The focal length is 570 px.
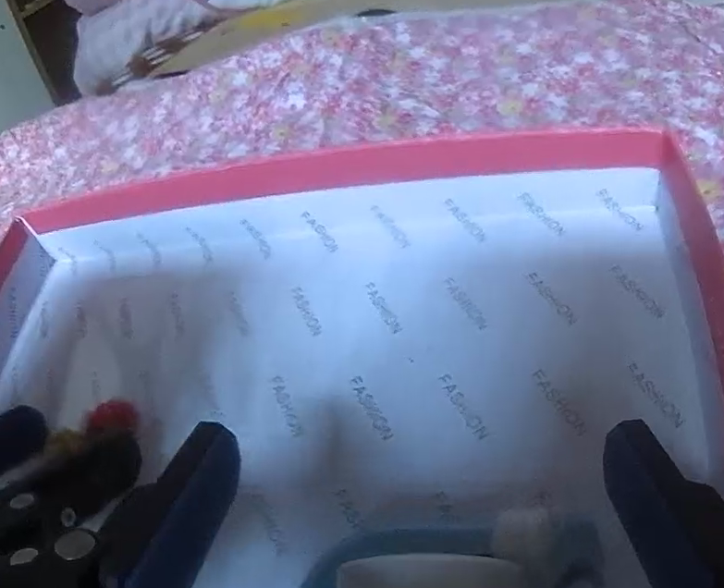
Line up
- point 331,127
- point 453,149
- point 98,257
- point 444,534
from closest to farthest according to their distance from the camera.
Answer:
point 444,534
point 453,149
point 98,257
point 331,127

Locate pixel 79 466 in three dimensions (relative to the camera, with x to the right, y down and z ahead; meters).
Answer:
(-0.080, 0.048, 0.142)

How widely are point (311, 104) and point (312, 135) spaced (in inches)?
1.27

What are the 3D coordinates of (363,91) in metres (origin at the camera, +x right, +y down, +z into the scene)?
(0.000, -0.118, 0.316)

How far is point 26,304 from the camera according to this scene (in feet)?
0.796

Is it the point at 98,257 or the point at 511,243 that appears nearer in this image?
the point at 511,243

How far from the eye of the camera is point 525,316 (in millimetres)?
167

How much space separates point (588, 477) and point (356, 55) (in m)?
0.291

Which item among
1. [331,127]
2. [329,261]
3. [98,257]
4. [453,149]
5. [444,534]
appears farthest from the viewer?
[331,127]

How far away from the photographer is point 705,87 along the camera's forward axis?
0.254m

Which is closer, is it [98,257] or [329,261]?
[329,261]

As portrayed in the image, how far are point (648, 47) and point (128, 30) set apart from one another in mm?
684

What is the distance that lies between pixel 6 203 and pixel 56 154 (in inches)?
2.33

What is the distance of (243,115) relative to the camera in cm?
34.4

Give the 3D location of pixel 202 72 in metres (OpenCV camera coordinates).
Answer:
(-0.120, -0.159, 0.382)

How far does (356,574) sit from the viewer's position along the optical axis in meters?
0.104

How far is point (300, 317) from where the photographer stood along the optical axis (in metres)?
0.192

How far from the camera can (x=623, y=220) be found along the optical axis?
176 mm

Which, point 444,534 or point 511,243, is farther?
point 511,243

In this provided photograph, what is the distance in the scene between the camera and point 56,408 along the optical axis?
199 millimetres

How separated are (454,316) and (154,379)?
108 mm

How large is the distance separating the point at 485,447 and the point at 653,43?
29.3cm

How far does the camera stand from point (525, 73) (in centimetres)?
30.5
